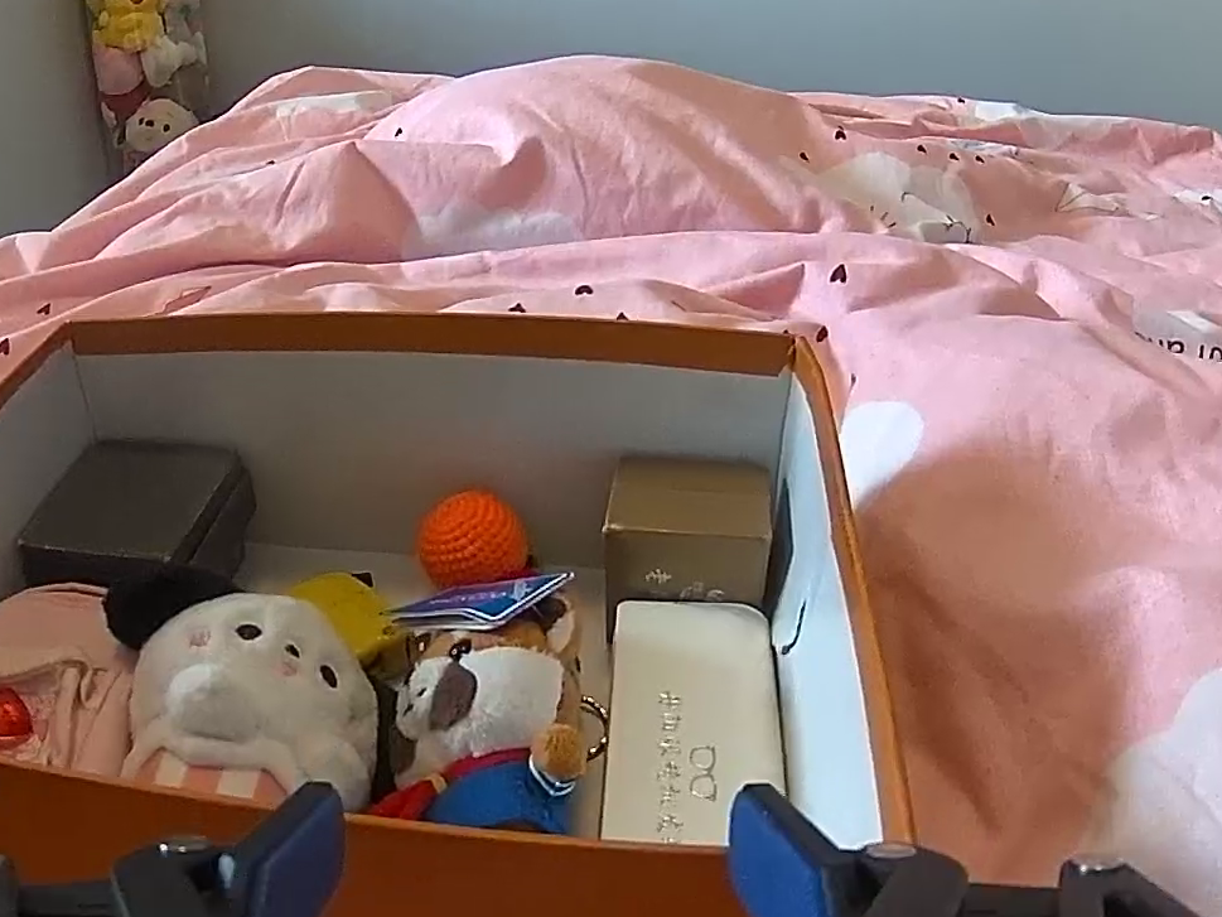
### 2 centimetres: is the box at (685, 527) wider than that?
yes

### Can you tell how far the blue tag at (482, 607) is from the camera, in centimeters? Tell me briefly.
It's 28.7 centimetres away.

